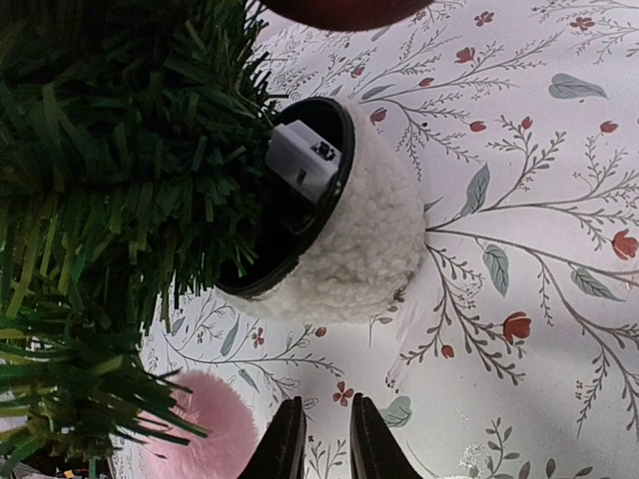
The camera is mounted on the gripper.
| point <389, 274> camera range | 14 centimeters |
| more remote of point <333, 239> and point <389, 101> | point <389, 101> |
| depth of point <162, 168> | 8 centimeters |
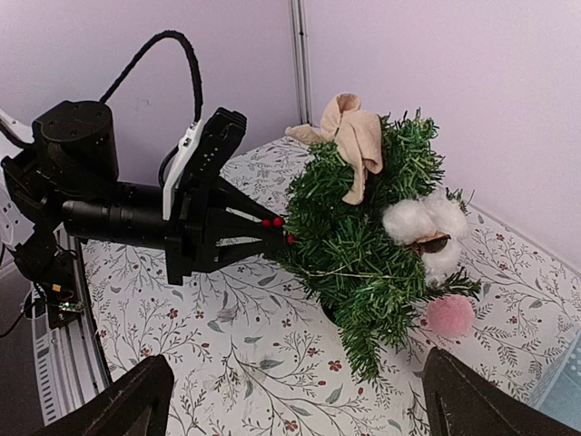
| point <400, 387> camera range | 33 centimeters |
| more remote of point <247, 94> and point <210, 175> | point <247, 94> |
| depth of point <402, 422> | 29 centimeters |
